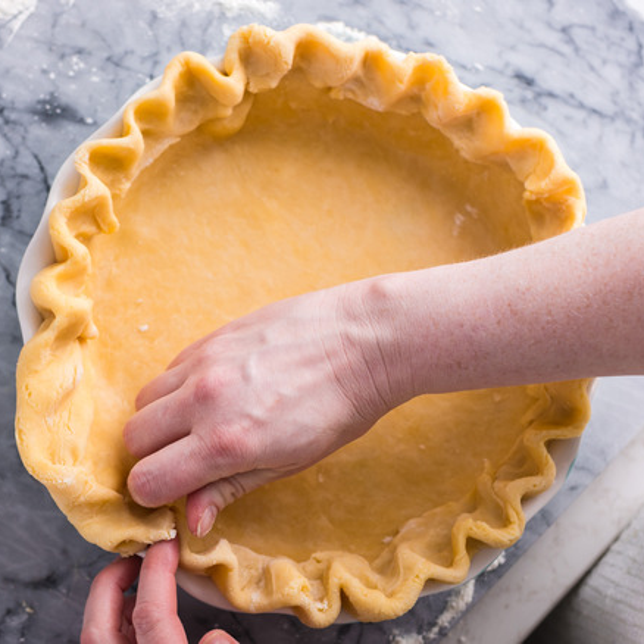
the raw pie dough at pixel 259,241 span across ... 27 cm
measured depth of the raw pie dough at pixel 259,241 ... 52 cm
